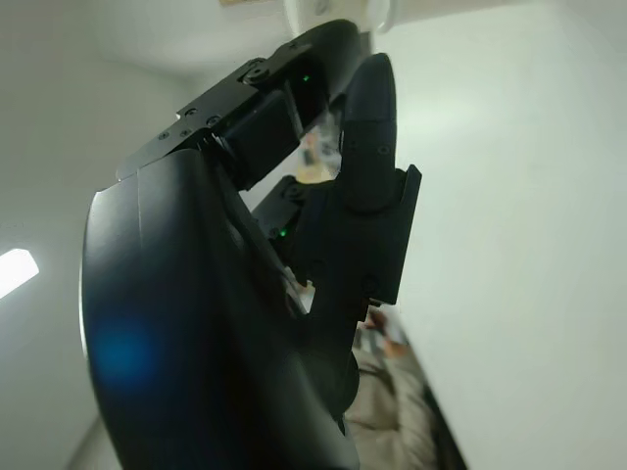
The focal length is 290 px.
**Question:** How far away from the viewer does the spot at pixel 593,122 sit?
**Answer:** I'd estimate 16cm.

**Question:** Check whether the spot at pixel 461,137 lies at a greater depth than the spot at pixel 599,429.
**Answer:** Yep.

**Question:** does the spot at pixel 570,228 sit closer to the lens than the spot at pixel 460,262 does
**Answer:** Yep.

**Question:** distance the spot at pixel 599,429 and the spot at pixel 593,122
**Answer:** Best guess: 21cm.

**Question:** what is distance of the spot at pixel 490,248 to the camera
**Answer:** That's 29cm.

